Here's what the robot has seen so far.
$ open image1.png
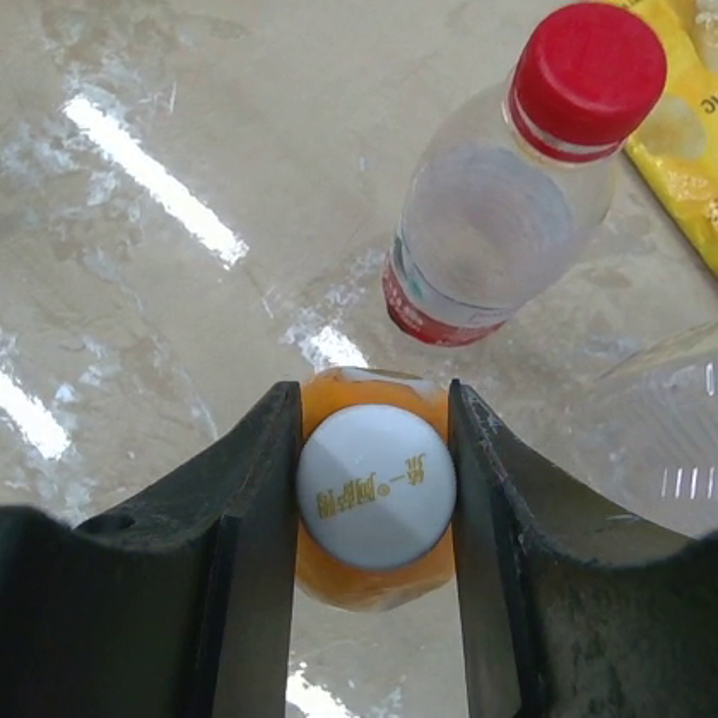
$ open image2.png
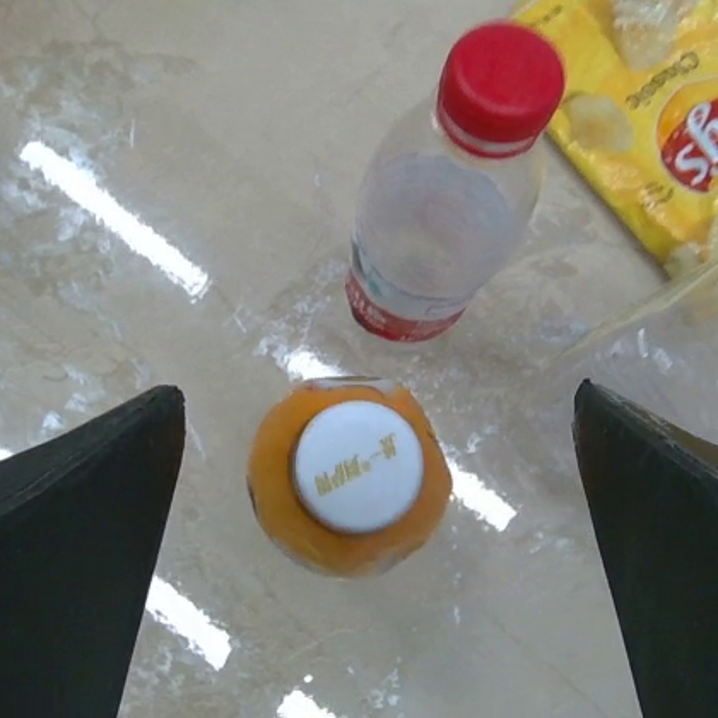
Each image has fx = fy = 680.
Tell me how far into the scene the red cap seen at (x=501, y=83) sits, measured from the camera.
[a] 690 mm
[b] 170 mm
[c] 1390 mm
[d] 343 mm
[b]
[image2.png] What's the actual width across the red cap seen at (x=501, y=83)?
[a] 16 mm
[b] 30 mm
[b]
